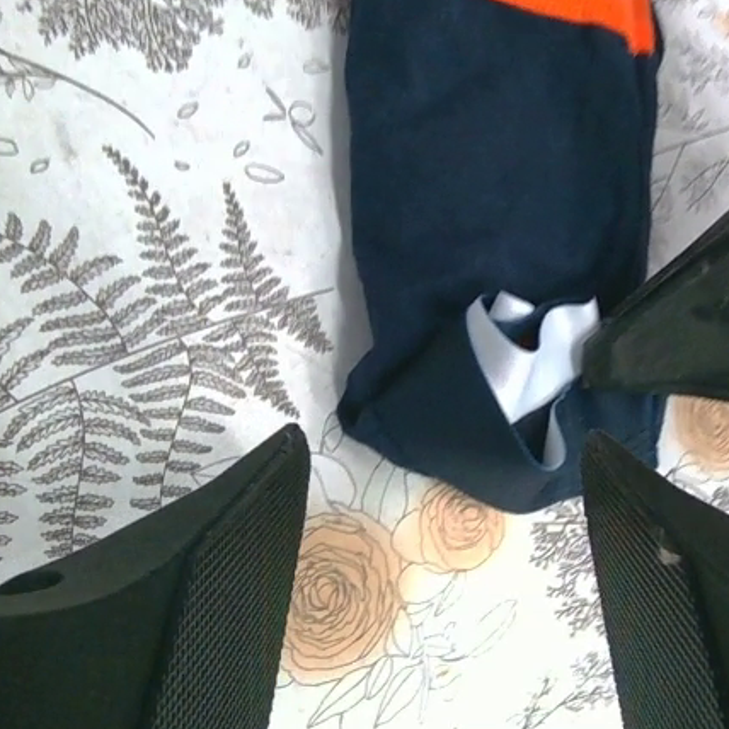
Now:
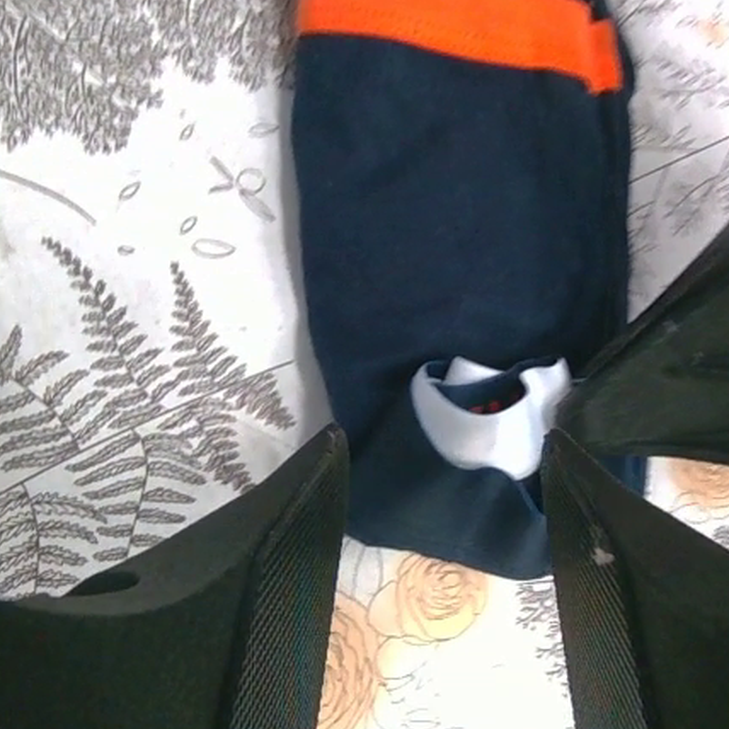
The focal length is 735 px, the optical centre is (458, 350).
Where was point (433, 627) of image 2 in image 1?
[452, 557]
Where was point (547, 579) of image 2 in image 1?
[560, 522]
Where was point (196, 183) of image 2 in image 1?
[251, 109]
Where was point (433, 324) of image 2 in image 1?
[475, 254]
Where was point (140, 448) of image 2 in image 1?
[185, 357]
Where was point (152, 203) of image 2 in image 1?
[208, 124]
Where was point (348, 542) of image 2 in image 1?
[378, 466]
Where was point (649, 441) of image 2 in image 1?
[671, 381]
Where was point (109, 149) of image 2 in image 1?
[171, 68]
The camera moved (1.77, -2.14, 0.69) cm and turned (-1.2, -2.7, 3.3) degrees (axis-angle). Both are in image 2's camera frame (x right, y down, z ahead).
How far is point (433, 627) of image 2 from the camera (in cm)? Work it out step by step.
Match in image 1: (452, 557)
Lens distortion: small
Without the rotation = (452, 557) rotated by (1.2, 2.7, -3.3) degrees = (498, 540)
Parallax in y = 540 − 627 = -87 px
Pixels from centre = 540 − 350 = 190 px
Depth = (focal length × move down − pixels from centre × move ahead) ÷ parallax = (735 × (-2.14) − 190 × 0.69) ÷ (-87) = (-1572.9 − 131.1) ÷ (-87) = -1704 ÷ (-87) = 19.6 cm
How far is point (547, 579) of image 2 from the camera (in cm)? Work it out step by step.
Match in image 1: (560, 522)
Lens distortion: small
Without the rotation = (560, 522) rotated by (1.2, 2.7, -3.3) degrees = (604, 500)
Parallax in y = 500 − 579 = -79 px
Pixels from centre = 500 − 350 = 150 px
Depth = (focal length × move down − pixels from centre × move ahead) ÷ parallax = (735 × (-2.14) − 150 × 0.69) ÷ (-79) = (-1572.9 − 103.5) ÷ (-79) = -1676.4 ÷ (-79) = 21.2 cm
